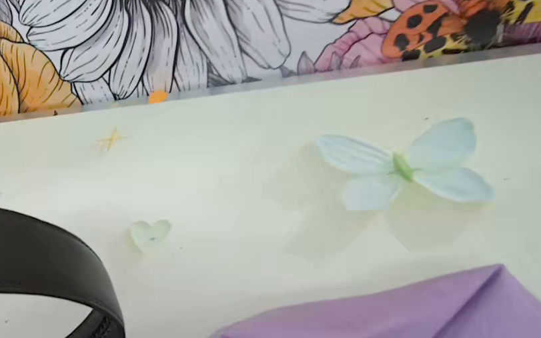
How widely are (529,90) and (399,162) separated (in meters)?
0.11

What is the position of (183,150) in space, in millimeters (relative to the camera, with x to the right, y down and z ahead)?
(-80, -16, 415)

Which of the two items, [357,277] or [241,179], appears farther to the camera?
[241,179]

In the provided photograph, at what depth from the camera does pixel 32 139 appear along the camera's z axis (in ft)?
1.48

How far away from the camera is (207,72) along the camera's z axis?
0.50 m

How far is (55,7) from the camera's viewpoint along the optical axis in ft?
1.45

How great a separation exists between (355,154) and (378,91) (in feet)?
0.25

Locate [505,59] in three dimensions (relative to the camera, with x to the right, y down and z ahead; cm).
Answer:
(17.3, -7.5, 45.6)

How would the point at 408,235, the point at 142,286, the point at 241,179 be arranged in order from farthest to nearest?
1. the point at 241,179
2. the point at 408,235
3. the point at 142,286

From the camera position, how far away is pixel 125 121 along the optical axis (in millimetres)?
454

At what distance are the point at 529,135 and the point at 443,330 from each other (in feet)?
0.68

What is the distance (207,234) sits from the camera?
34.3 centimetres

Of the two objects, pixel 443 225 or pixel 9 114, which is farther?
pixel 9 114

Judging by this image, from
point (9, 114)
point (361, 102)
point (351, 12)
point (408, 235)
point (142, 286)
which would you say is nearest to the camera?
point (142, 286)

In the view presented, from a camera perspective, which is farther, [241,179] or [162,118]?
[162,118]

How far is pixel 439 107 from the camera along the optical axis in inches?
16.61

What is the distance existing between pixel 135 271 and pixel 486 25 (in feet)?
1.20

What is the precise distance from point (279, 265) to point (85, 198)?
18.4 cm

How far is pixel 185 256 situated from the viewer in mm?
329

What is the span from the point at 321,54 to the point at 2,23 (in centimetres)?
33.3

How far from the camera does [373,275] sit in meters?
0.31

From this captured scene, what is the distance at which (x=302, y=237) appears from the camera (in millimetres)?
337

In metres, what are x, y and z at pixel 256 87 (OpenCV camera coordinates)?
(-0.019, -0.073, 0.481)
